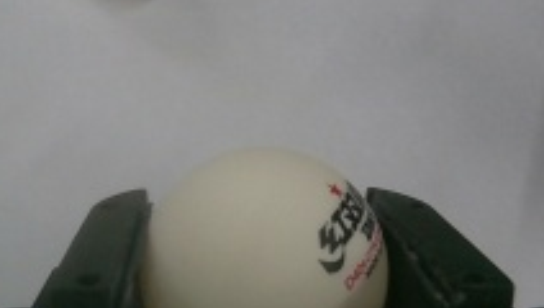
which is nearer, the white ping-pong ball at (263, 270) or point (460, 162)
=> the white ping-pong ball at (263, 270)
Quick one: point (3, 209) nearer the lens than point (424, 16)?
=> yes
Does the gap between the lens and point (347, 19) exceed 40 centimetres?
=> no
Judging from the image, how far is the white ping-pong ball at (263, 270) from point (460, 162)? A rough figure will do. Say it as you would aloud.
=> eighteen centimetres
How far is point (388, 239) from where the picture was taken? A rough figure will do. Say it as you would aloud.
=> eight centimetres
Which one's further back, point (98, 160) or point (191, 293)?
=> point (98, 160)
